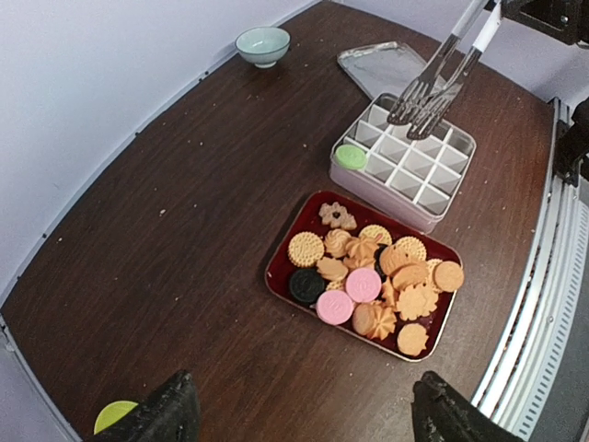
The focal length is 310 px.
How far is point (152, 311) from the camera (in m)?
0.388
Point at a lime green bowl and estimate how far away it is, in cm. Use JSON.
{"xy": [115, 410], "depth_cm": 29.2}
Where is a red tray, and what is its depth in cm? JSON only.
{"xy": [307, 221], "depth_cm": 43.5}
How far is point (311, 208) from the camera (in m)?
0.439
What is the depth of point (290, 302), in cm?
37.5
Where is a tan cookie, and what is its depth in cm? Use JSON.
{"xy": [306, 246], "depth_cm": 41.0}
